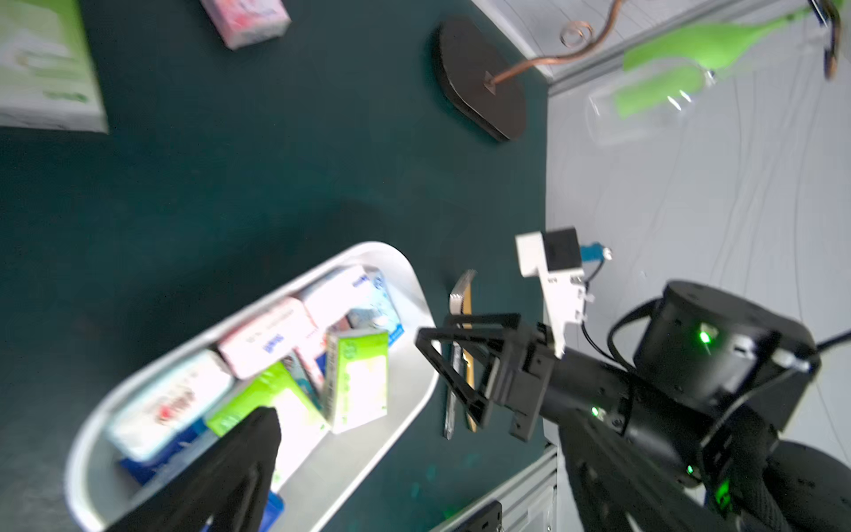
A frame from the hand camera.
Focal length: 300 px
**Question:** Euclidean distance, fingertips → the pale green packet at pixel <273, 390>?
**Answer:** 15.1 centimeters

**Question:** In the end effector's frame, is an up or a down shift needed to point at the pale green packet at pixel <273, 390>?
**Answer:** down

